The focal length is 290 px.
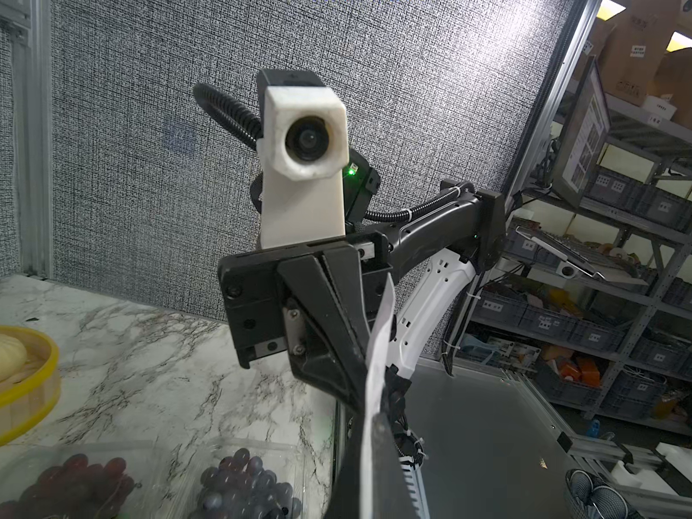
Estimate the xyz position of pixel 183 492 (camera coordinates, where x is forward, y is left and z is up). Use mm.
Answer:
(347, 189, -256)

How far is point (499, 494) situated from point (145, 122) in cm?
92.4

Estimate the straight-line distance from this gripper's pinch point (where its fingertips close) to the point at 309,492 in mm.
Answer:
35

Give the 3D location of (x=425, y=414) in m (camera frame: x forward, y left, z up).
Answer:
(0.578, -0.165, -0.297)

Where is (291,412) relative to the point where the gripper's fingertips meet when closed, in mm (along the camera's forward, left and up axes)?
(399, 97, -191)

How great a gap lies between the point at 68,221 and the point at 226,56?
1.589ft

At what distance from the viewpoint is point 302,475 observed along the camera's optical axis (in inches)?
13.76

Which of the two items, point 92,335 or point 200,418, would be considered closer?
point 200,418

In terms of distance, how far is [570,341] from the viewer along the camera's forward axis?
1.902 metres

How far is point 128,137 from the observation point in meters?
0.634

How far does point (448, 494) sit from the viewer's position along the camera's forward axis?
0.430m

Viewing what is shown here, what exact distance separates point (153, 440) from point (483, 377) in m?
0.745

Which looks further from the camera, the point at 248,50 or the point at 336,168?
the point at 248,50

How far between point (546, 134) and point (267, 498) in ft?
2.560

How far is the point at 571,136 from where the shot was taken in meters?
0.508

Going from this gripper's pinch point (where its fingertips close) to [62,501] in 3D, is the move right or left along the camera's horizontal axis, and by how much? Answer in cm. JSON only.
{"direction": "left", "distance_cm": 24.9}

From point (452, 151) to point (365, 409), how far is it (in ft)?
2.202

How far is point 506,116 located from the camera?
2.054 ft

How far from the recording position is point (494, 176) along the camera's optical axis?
662mm

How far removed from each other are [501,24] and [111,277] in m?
1.005

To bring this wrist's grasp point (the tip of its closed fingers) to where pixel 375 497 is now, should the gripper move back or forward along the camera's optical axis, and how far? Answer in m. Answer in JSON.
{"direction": "back", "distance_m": 0.038}

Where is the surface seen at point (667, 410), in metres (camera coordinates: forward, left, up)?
(2.055, -2.500, -1.095)

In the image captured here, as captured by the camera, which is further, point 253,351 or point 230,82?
point 230,82

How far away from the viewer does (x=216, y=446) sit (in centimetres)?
40.5

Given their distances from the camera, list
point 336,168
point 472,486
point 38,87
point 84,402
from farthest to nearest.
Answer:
1. point 38,87
2. point 472,486
3. point 84,402
4. point 336,168

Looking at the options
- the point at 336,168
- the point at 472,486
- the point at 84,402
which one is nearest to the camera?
the point at 336,168

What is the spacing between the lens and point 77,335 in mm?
526
